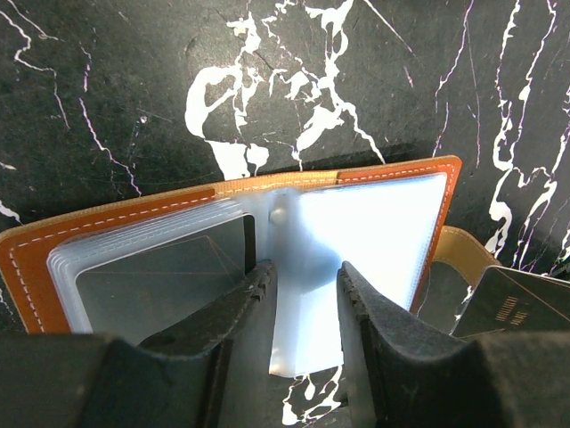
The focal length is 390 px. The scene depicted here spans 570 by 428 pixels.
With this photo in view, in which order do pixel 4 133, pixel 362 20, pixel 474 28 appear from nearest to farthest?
pixel 4 133 → pixel 362 20 → pixel 474 28

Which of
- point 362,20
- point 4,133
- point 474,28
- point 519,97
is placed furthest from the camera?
point 519,97

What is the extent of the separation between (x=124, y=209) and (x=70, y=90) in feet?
0.107

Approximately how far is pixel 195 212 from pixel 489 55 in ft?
0.431

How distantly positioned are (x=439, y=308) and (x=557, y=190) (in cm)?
10.8

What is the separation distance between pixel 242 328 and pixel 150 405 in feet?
0.125

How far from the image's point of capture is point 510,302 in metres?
0.146

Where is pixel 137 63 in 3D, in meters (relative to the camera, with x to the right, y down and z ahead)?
(-0.036, -0.037, 0.098)

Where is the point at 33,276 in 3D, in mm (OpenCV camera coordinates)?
(-65, 16, 103)

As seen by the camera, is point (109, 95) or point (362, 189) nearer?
point (109, 95)

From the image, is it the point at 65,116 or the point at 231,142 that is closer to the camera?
the point at 65,116

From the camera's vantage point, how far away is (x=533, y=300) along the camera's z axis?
14.1cm

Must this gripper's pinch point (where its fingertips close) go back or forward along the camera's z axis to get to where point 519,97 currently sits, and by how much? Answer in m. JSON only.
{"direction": "forward", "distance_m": 0.024}

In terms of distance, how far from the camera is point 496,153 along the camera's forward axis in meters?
0.186

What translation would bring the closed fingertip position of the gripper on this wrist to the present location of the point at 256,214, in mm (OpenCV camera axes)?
(-17, -19, -22)

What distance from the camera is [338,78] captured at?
0.125 metres

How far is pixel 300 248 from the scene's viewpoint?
0.136 m

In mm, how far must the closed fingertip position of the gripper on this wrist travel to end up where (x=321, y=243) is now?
15

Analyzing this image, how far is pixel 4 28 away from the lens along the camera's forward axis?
8.4cm

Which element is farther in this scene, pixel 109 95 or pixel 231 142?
pixel 231 142

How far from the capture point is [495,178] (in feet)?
0.645

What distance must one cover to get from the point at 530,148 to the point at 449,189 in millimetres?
75

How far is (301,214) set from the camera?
129 mm

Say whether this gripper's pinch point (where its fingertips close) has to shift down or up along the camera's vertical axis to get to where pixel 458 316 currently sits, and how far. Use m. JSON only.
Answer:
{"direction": "down", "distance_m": 0.051}

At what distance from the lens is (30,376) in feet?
0.106

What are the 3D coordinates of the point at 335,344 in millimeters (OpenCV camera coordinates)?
(23, 59, 174)

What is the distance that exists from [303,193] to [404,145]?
0.178 feet
